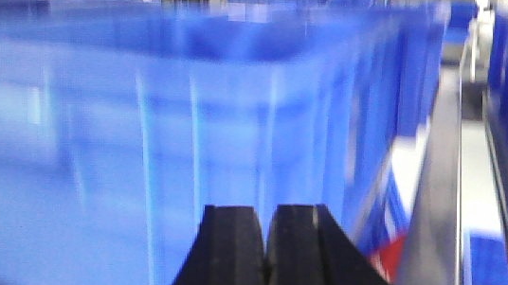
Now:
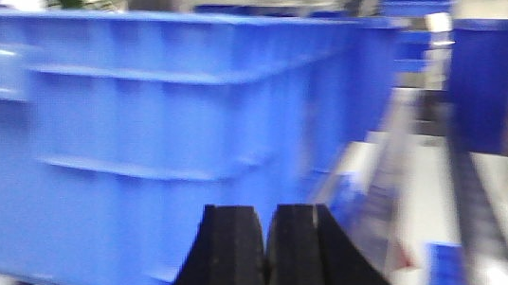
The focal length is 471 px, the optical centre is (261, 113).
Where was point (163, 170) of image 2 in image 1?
hidden
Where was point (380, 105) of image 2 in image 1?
[425, 101]
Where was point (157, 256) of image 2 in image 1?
out of view
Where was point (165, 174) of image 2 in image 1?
hidden
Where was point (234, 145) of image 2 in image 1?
hidden
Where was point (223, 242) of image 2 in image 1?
on the gripper
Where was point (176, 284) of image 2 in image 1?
on the gripper
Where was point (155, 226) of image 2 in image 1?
out of view
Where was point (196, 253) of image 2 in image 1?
on the gripper
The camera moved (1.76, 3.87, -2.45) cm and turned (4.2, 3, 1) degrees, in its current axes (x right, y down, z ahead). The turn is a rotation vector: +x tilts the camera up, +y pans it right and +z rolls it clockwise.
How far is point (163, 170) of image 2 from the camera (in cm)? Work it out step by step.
In image 1: hidden, so can't triangulate
Depth by eye ≈ 23.1 cm
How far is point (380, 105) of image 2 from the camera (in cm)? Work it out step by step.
In image 1: (425, 101)
Lens distortion: small
Corrected for the turn = (425, 101) rotated by (-4.2, -3, -1) degrees = (398, 133)
Parallax in y = 133 − 105 = 28 px
Pixels from centre = 133 − 113 = 20 px
Depth = (focal length × move down − pixels from centre × move ahead) / parallax = (471 × 3.87 − 20 × (-2.45)) / 28 = (1822.77 − (-49)) / 28 = 1871.77 / 28 = 66.8 cm
